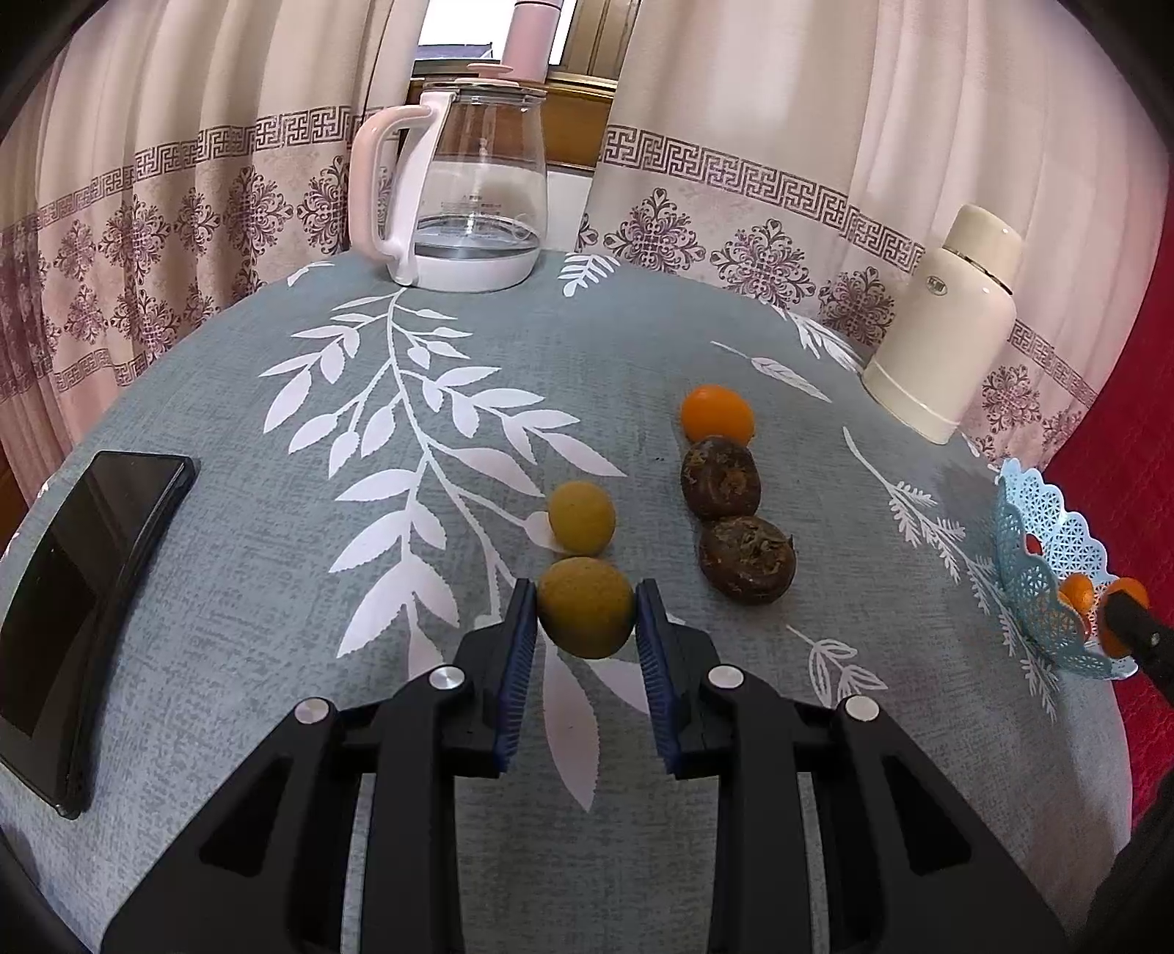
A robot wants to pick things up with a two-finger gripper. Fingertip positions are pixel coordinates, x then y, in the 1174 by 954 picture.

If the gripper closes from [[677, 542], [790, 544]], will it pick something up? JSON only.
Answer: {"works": true}

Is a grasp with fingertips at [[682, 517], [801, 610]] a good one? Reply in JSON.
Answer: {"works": true}

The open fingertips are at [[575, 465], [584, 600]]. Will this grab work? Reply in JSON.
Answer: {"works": true}

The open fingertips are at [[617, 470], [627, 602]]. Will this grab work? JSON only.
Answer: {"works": false, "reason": "slips"}

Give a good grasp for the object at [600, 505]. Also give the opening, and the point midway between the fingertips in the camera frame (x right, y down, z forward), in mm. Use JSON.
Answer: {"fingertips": [[519, 506], [638, 542]], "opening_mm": 49, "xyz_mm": [-2, 17, 175]}

